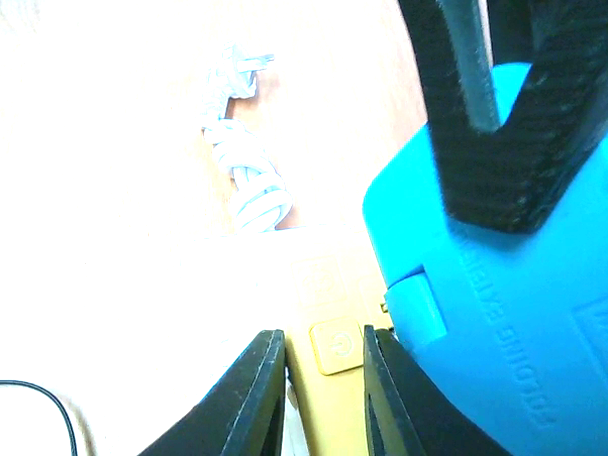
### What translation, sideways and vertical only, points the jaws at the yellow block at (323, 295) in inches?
right 0.0 in / up 0.3 in

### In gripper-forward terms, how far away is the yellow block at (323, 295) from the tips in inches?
0.5 in

